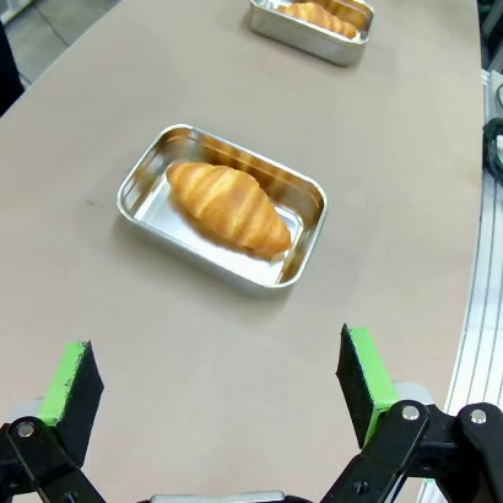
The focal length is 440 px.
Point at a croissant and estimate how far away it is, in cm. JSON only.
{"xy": [221, 196], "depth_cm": 43.6}
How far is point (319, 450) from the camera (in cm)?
37.2
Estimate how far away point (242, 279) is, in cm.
42.2
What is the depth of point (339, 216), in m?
0.50
